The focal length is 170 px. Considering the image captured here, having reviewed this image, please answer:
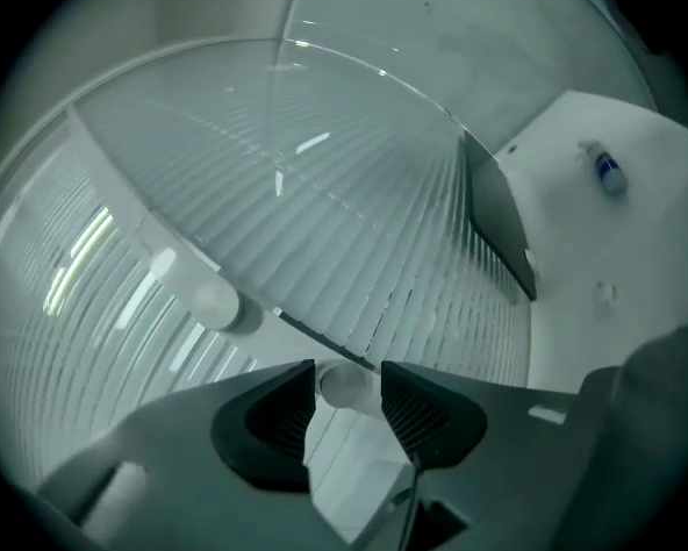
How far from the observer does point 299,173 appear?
18.7cm

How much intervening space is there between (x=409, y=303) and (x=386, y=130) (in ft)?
1.203

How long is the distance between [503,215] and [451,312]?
11.44 inches

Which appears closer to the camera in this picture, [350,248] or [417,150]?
[350,248]

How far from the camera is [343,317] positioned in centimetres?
14.6

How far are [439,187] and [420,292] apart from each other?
235 mm

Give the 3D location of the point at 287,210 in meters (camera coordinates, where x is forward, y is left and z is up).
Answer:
(0.164, 0.056, 0.064)

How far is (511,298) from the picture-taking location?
0.242m

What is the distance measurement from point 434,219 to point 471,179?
15.7cm

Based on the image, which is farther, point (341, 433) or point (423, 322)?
point (423, 322)

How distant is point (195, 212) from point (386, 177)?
0.244m

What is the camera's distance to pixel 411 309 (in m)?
0.169

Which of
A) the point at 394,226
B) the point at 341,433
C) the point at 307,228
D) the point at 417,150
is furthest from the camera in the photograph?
the point at 417,150

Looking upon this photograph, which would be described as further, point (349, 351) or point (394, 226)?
point (394, 226)

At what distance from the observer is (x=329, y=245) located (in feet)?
0.543

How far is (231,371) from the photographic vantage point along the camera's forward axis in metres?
0.114

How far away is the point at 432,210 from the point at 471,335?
189 mm

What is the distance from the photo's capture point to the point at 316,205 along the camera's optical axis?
178 millimetres

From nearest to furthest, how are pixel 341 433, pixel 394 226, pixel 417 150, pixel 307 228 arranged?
pixel 341 433
pixel 307 228
pixel 394 226
pixel 417 150

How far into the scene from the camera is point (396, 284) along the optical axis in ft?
0.573

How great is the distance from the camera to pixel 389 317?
0.159 meters

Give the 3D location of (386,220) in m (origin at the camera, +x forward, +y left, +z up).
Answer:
(0.204, -0.051, 0.067)

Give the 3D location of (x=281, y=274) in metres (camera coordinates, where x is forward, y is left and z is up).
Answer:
(0.142, 0.052, 0.001)
